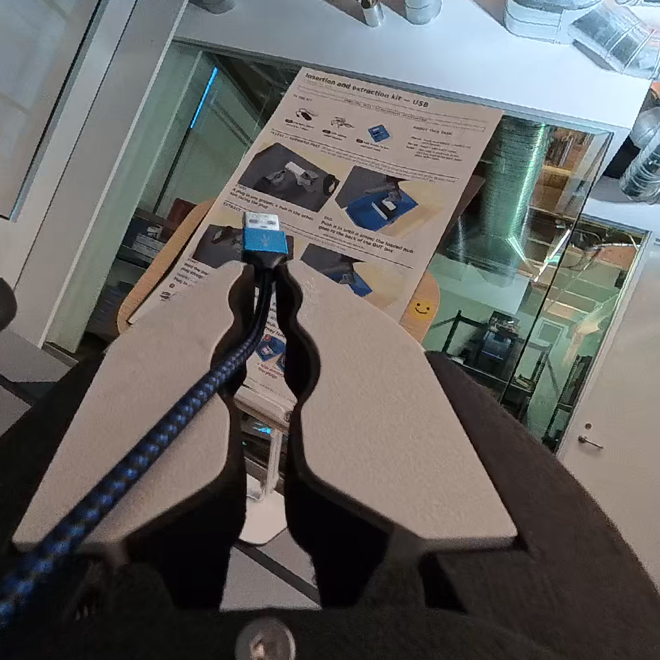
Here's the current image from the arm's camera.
Of the surface at [34, 546] and the surface at [347, 326], the more distant from the viewpoint is the surface at [347, 326].
From the look of it, the surface at [315, 191] is 63 centimetres from the camera.
Seen from the camera, of the surface at [225, 1] and the surface at [354, 439] the further one is the surface at [225, 1].
In this image, the depth of the surface at [141, 578] is roughly 6 centimetres.
The surface at [376, 504] lies at roughly 7 centimetres from the camera.
